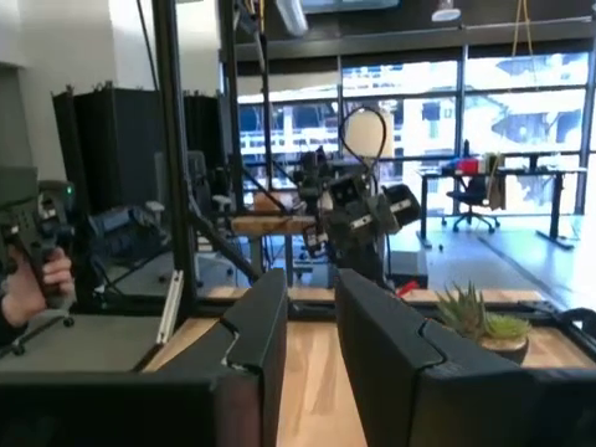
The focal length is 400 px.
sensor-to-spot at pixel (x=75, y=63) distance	3.49 m.
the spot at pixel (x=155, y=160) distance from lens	3.50 m.
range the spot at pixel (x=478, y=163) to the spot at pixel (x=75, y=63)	3.87 m.
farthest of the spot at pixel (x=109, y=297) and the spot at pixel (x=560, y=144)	The spot at pixel (x=560, y=144).
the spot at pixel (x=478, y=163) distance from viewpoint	4.02 m.
